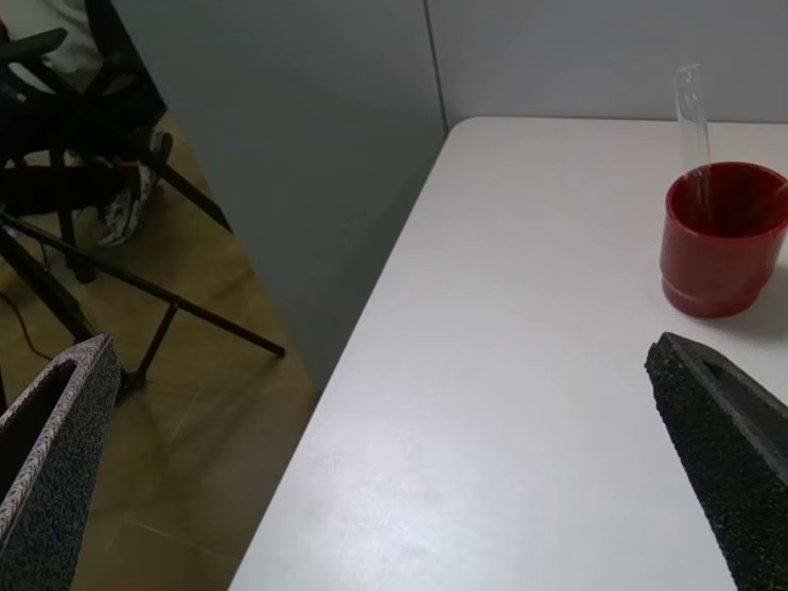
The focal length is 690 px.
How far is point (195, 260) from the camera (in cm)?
202.2
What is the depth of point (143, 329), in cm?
189.4
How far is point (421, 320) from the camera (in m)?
0.611
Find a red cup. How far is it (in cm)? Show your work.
Location: (719, 250)
Edge pixels: (719, 316), (735, 162)
Apparent size = sqrt((735 - 719)^2 + (316 - 162)^2) = 155 px
Real size: about 11.3 cm
Depth = focal length * real size / apparent size = 690 * 11.3 / 155 = 50.3 cm
